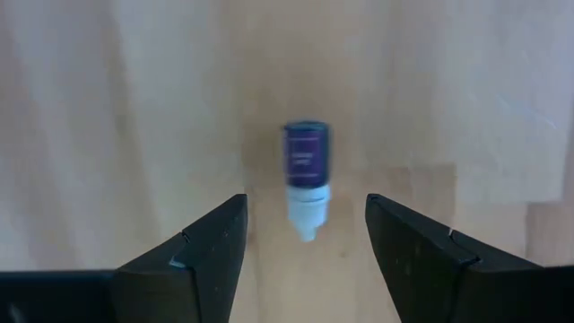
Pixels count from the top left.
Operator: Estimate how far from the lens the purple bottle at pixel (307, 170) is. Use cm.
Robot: 10.8
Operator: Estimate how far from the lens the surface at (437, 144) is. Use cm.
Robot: 11.9
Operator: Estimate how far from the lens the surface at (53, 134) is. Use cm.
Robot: 12.5
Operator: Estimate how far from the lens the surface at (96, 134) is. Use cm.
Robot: 12.5
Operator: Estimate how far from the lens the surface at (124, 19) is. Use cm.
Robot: 11.4
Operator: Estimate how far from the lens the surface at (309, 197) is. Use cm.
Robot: 11.0
